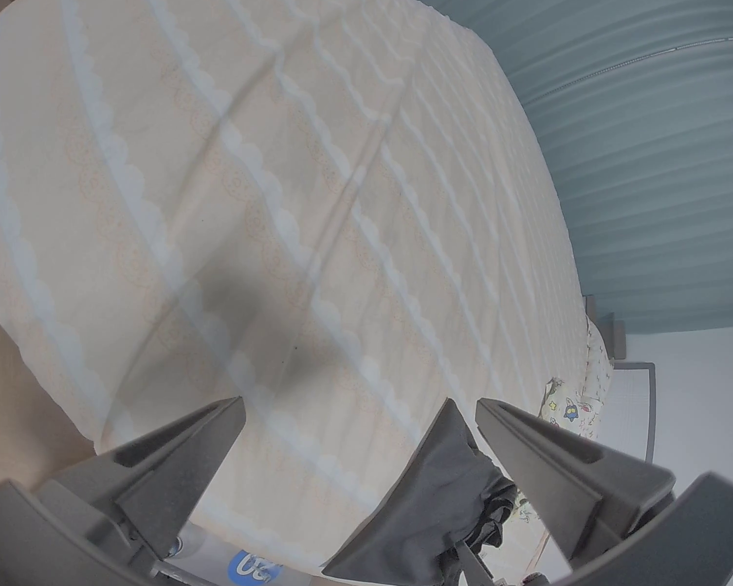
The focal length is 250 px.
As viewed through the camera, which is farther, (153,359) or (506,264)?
(506,264)

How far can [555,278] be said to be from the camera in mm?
671

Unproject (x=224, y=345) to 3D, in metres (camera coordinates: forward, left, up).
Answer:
(0.133, 0.082, -0.031)

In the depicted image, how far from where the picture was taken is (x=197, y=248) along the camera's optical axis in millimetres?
123

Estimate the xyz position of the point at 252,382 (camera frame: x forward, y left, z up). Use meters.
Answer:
(0.142, 0.069, -0.056)

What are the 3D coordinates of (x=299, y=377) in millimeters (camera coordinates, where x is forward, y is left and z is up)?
(162, 45, -57)

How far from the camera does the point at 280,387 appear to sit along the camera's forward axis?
154 millimetres

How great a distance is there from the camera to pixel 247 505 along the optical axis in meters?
0.129

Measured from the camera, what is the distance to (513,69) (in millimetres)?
908

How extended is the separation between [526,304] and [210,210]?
527mm

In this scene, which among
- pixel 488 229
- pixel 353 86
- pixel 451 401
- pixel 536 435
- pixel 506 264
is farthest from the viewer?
pixel 506 264

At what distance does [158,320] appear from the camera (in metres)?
0.110

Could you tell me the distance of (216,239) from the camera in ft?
0.427

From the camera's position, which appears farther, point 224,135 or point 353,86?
point 353,86

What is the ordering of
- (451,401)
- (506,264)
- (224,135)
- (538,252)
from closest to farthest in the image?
1. (224,135)
2. (451,401)
3. (506,264)
4. (538,252)

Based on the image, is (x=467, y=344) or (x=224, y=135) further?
(x=467, y=344)

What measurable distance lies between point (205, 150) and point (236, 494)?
0.722 feet

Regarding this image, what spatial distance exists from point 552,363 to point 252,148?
0.792 meters

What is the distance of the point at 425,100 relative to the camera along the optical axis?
293 mm

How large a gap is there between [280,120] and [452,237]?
22.1 centimetres

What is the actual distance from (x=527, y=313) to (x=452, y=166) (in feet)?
1.067

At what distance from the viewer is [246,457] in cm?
13.4

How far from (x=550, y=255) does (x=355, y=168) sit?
715 mm
